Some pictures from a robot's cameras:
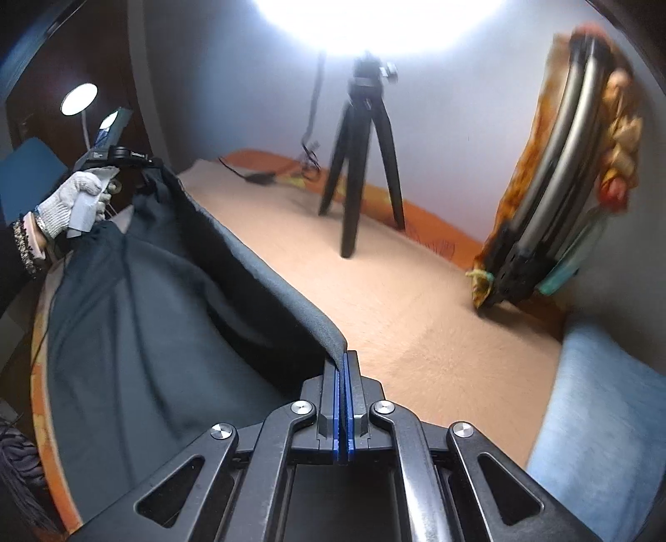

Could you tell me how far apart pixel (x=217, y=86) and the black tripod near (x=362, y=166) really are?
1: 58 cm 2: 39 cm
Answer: 1
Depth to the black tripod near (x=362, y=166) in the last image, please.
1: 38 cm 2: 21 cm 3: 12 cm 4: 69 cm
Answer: 2
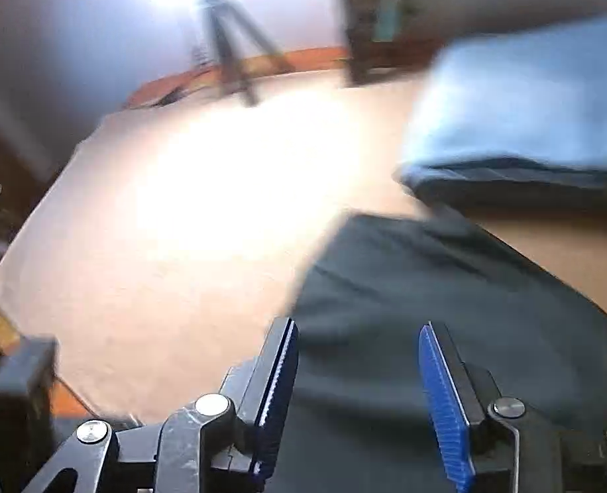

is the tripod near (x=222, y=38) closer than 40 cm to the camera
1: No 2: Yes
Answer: 1
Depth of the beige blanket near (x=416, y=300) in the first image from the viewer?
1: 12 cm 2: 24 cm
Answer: 2
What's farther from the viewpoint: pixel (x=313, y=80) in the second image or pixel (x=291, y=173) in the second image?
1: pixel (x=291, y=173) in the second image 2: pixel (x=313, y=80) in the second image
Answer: 2
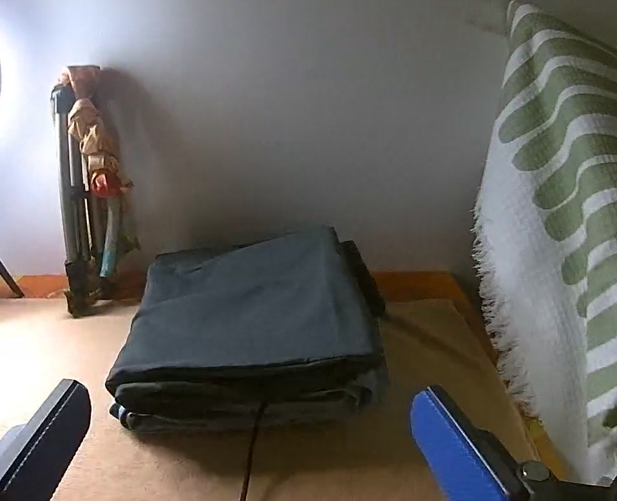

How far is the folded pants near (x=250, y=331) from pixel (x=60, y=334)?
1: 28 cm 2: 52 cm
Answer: 1
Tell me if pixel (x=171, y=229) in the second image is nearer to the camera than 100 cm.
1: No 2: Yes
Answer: 2
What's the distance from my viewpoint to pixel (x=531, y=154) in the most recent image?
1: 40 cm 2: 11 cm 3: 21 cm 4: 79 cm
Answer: 1
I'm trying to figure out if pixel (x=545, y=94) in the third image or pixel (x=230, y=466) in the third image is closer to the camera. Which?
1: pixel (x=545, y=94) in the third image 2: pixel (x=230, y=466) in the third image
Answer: 2
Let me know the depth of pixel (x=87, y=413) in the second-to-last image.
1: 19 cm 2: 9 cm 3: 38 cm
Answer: 3
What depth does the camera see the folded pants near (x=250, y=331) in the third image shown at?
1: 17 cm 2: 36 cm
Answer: 2
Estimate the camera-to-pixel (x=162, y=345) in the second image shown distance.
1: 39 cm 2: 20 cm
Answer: 1
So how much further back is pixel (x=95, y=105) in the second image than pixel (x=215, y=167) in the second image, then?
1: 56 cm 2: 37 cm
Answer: 1
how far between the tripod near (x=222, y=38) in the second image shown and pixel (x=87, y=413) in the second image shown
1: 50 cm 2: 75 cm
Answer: 1
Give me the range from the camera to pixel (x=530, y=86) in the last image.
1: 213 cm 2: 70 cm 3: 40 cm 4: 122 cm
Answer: 3
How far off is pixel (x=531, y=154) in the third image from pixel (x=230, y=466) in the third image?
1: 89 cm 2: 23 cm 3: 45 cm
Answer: 3
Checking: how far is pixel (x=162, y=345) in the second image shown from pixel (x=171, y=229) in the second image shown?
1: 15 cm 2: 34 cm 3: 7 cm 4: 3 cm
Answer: 1
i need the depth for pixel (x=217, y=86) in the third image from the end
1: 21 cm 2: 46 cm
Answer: 2
